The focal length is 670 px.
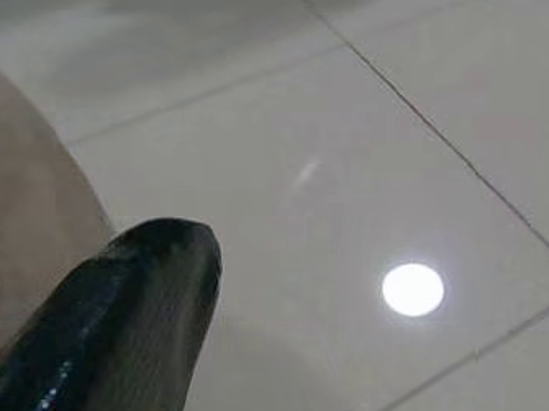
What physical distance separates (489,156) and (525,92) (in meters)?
0.150

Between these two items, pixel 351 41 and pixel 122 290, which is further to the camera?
pixel 351 41

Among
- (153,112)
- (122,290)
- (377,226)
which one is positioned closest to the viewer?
(122,290)

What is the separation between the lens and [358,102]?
0.989 meters

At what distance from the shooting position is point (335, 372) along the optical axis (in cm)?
72.9

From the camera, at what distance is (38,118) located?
0.503m

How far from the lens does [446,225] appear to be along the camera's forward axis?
83.4cm

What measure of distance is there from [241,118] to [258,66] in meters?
0.119

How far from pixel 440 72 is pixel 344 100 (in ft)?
0.526

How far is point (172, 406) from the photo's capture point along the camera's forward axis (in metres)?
0.093

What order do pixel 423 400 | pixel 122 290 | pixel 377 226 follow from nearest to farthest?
pixel 122 290, pixel 423 400, pixel 377 226

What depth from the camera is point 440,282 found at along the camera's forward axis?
78.3cm

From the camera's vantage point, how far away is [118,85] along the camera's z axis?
1.063 meters

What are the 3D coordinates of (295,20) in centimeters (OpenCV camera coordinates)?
(3.7, -31.2, 113.6)

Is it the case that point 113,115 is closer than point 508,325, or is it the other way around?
point 508,325

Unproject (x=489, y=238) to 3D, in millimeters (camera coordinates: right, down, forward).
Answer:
(268, 42, 815)

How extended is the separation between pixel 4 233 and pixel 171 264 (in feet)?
1.062

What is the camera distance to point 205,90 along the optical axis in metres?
1.036

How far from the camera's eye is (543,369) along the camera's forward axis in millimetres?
698

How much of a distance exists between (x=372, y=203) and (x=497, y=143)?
0.678 feet

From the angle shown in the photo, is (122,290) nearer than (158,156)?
Yes

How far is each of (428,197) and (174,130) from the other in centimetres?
37.5

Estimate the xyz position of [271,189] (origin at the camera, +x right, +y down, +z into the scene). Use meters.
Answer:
(-0.002, -0.022, 0.901)
